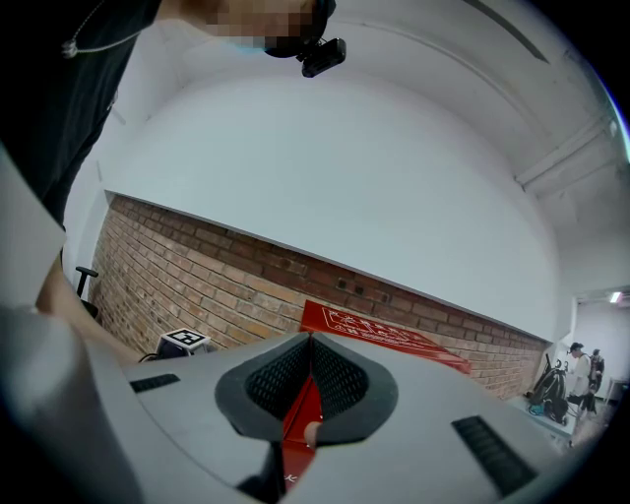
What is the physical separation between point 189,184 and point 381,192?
32.60 inches

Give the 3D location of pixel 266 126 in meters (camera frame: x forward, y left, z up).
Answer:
(0.545, 0.229, 0.584)

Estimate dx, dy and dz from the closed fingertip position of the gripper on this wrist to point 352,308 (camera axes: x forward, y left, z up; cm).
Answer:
(47.0, -15.6, -17.2)

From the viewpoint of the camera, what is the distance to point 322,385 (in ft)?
0.284

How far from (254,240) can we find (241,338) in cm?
42.8

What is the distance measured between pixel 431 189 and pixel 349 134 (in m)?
0.418

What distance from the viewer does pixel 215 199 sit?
511 millimetres

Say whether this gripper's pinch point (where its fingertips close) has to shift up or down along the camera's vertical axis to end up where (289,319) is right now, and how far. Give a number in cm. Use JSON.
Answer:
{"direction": "down", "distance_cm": 21.4}

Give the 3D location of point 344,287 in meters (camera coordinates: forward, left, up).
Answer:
(0.591, -0.113, -0.141)

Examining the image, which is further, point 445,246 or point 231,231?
point 231,231

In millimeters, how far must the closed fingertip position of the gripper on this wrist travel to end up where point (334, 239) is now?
388

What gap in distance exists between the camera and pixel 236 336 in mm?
551

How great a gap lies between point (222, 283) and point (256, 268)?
0.568 ft

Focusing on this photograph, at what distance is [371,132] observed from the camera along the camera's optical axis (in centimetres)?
54.3

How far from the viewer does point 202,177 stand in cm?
53.0

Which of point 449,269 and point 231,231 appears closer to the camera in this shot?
point 449,269

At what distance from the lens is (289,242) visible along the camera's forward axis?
47.8 centimetres

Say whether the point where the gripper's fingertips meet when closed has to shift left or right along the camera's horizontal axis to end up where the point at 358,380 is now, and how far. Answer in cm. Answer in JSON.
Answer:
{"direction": "right", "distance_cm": 2.8}

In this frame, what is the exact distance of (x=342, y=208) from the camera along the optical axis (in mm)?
492

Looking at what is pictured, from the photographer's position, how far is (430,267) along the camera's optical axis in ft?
1.495

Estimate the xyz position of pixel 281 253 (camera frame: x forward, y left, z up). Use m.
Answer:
(0.614, 0.147, -0.001)

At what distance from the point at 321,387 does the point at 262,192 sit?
56.6cm

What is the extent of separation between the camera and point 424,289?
447mm

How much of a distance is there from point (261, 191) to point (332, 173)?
0.269m
